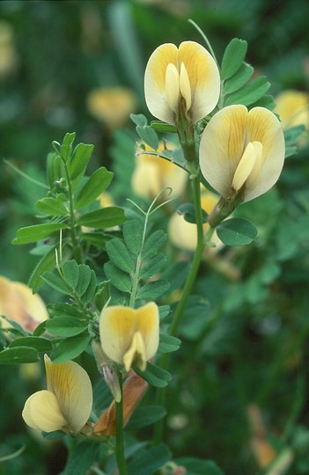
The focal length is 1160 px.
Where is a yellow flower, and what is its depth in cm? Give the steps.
Pixel: (242, 151)
Opposite edges: (233, 196), (253, 107)
Span in pixels = √((253 − 233)² + (196 − 107)²) = 91 px
Real span ≈ 2.0 cm
Depth = focal length × real span / span in pixels = 1160 × 2.0 / 91 = 25.5 cm
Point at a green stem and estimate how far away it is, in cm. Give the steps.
Pixel: (182, 299)
Opposite edges: (156, 442), (198, 172)
Span in pixels = √((198 − 156)² + (442 − 172)²) = 273 px
Real span ≈ 6.3 cm
Depth = focal length × real span / span in pixels = 1160 × 6.3 / 273 = 26.8 cm
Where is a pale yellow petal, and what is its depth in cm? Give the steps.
Pixel: (270, 149)
Opposite edges: (266, 109), (266, 191)
Span in pixels = 191 − 109 = 82 px
Real span ≈ 1.8 cm
Depth = focal length × real span / span in pixels = 1160 × 1.8 / 82 = 25.5 cm
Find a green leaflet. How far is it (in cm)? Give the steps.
Pixel: (37, 232)
Opposite edges: (12, 240), (66, 224)
Span in pixels = √((66 − 12)² + (240 − 224)²) = 56 px
Real span ≈ 1.3 cm
Depth = focal length × real span / span in pixels = 1160 × 1.3 / 56 = 26.9 cm
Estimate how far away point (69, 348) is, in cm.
24.7
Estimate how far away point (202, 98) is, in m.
0.251
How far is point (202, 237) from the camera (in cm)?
26.1
